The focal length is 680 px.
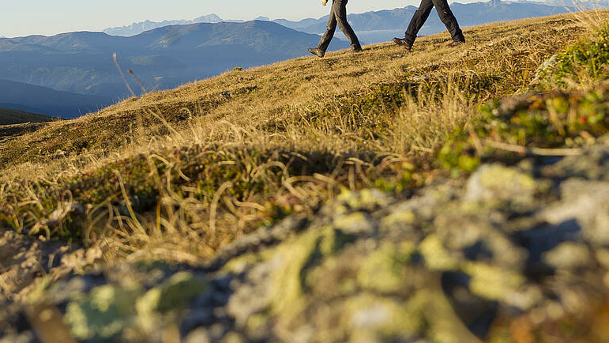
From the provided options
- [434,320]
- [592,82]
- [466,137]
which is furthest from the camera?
[592,82]

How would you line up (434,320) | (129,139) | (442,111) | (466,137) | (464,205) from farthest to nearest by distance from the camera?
(129,139), (442,111), (466,137), (464,205), (434,320)

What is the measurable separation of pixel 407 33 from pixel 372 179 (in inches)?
668

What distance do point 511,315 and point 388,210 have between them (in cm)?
116

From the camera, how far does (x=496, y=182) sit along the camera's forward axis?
2881 mm

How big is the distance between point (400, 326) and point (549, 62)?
322 inches

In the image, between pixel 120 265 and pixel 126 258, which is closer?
pixel 120 265

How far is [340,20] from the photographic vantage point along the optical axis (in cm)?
1981

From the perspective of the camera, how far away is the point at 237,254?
114 inches

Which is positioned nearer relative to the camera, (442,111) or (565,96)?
(565,96)

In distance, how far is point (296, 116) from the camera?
11.0 m

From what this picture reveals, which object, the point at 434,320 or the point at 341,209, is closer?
the point at 434,320

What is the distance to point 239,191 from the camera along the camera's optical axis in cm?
479

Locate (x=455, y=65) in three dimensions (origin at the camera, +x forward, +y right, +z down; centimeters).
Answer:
(1353, 284, -208)

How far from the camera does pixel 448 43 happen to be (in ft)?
67.5

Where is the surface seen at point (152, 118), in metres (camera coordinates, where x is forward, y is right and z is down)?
(13.84, -3.18, -1.09)

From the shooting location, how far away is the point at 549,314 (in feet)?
6.01

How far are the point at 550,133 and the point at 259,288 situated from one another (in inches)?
77.7

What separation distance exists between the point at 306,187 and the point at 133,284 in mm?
1779

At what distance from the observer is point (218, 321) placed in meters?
2.24

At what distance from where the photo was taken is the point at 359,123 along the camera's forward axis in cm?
965

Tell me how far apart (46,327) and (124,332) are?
0.93ft

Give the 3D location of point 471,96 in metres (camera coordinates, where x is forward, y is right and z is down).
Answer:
(9.16, 2.11, -1.00)
